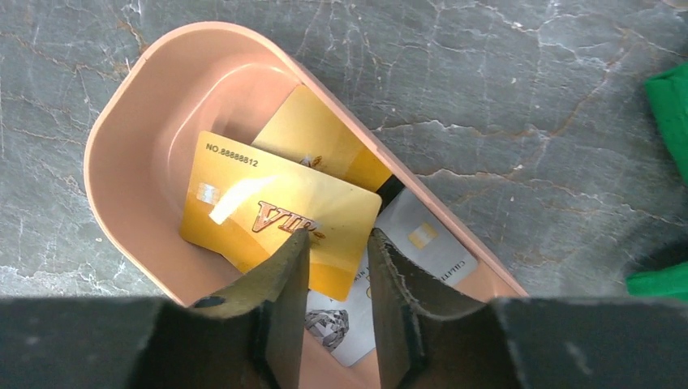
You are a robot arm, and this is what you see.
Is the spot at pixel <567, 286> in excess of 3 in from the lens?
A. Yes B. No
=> A
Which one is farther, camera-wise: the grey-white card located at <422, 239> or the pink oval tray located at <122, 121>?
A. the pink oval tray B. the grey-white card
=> B
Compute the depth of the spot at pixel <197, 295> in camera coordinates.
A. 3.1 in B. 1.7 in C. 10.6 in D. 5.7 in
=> D
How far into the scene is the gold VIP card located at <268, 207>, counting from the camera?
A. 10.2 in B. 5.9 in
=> B
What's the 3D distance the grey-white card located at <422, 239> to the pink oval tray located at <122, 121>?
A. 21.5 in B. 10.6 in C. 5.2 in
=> C
